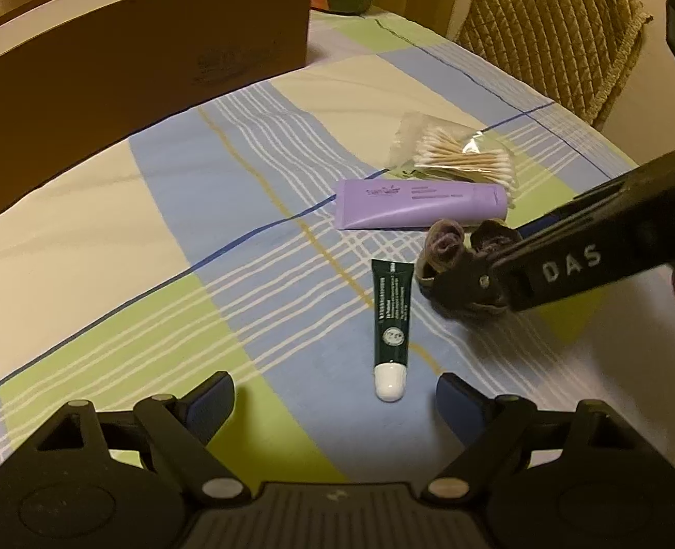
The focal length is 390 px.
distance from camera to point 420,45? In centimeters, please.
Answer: 42.0
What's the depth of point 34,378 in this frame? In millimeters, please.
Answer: 155
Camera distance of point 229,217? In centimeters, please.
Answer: 22.8
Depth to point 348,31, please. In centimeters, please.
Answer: 42.2
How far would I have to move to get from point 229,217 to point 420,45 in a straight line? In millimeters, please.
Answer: 362
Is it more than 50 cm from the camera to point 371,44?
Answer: no
